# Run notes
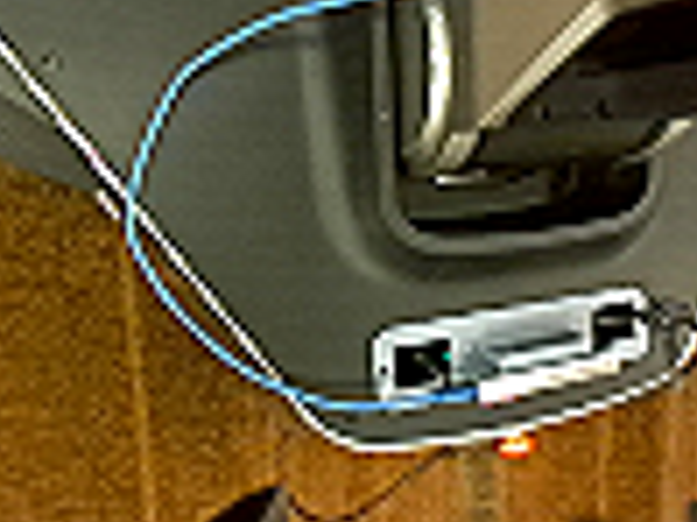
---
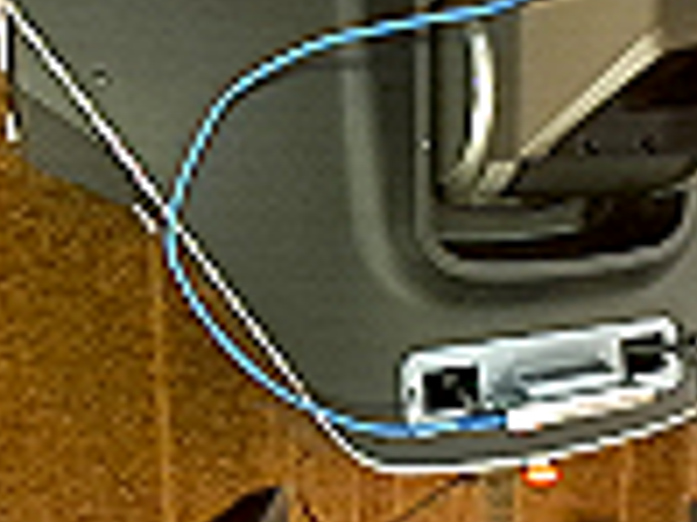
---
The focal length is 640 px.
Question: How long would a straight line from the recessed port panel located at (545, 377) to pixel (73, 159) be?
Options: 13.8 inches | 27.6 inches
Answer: 13.8 inches

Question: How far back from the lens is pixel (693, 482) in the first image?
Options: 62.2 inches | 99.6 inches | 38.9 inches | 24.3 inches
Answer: 38.9 inches

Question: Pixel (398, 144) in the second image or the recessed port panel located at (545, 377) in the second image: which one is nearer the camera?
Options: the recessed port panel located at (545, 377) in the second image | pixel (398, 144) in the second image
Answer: pixel (398, 144) in the second image

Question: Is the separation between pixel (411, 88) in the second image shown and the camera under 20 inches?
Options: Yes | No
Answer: Yes

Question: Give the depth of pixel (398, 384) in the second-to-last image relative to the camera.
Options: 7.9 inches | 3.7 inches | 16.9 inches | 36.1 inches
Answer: 16.9 inches

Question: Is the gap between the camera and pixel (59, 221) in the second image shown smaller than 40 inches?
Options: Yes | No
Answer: Yes

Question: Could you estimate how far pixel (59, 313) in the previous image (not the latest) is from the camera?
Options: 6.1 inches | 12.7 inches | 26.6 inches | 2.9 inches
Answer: 26.6 inches

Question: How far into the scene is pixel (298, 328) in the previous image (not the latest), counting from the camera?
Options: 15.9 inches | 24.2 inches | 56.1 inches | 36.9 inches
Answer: 15.9 inches

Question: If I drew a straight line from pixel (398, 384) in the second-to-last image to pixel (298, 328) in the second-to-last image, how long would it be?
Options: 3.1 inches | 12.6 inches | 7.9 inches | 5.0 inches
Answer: 3.1 inches

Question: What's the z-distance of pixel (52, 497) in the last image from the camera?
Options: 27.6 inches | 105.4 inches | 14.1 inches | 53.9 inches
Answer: 27.6 inches

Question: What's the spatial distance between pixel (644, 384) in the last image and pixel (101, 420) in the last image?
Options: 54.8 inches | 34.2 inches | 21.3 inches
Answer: 21.3 inches

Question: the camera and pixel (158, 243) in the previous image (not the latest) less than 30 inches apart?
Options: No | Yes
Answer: Yes

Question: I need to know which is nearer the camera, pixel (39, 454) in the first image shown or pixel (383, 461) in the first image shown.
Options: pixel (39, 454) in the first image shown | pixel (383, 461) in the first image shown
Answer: pixel (39, 454) in the first image shown

